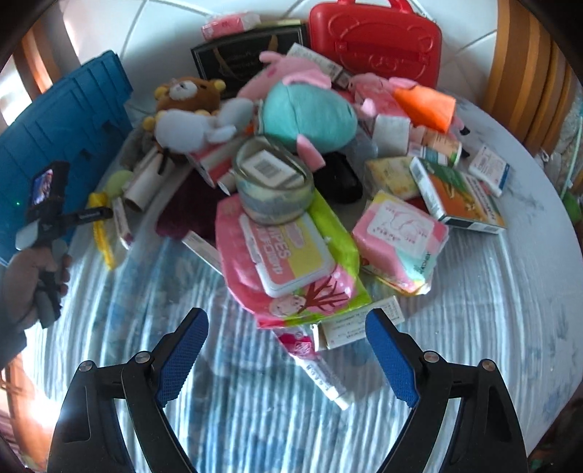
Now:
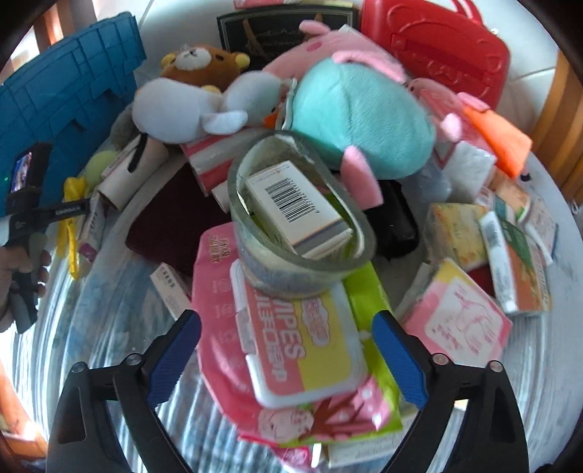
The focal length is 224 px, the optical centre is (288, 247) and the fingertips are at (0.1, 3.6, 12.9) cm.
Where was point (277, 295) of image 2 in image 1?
[269, 223]
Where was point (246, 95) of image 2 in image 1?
[232, 115]
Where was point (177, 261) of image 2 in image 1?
[199, 231]
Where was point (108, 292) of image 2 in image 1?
[144, 269]
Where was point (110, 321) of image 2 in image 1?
[148, 288]
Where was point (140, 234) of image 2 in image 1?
[165, 222]
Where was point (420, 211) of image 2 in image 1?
[359, 168]
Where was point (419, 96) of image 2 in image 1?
[353, 90]
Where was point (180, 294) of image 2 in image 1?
[206, 245]
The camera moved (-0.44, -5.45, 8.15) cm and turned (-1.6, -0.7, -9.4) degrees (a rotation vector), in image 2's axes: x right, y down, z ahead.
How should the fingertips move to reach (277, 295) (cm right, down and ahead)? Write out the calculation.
In image 1: (269, 223)
Lens distortion: small
Corrected for the turn = (269, 223) rotated by (1.6, 0.7, 9.4) degrees = (276, 214)
Parallax in y = 214 - 295 = -81 px
Pixels from centre = 214 - 247 = -33 px
Depth = (focal length * move down - pixels from centre * move ahead) / parallax = (224 * (-5.45) - (-33) * 8.15) / (-81) = (-1220.8 - (-268.95)) / (-81) = -951.85 / (-81) = 11.8 cm
Right of the camera = (x - centre x) * depth / focal length = (277 - 288) * 11.8 / 224 = -0.6 cm
Down from the camera = (y - centre y) * depth / focal length = (295 - 247) * 11.8 / 224 = 2.5 cm
From the fingertips = (right, down, depth) - fingertips = (-0.6, 2.5, 11.8) - (0.1, 3.6, 12.9) = (-0.7, -1.1, -1.1) cm
Between the fingers? maybe
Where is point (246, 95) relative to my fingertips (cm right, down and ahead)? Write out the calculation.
In image 1: (232, 115)
Lens distortion: significant, but it mostly cancels in the depth
Corrected for the turn = (232, 115) rotated by (1.6, 0.7, 9.4) degrees = (257, 99)
Parallax in x = 257 - 246 = 11 px
Pixels from centre = 257 - 288 = -31 px
Depth = (focal length * move right - pixels from centre * move ahead) / parallax = (224 * (-0.44) - (-31) * 8.15) / 11 = (-98.56 - (-252.65)) / 11 = 154.09 / 11 = 14.0 cm
Right of the camera ≈ -3.2 cm
Down from the camera ≈ -11.7 cm
From the fingertips = (right, down, depth) - fingertips = (-3.2, -11.7, 14.0) - (0.1, 3.6, 12.9) = (-3.3, -15.3, 1.1) cm
Between the fingers? no
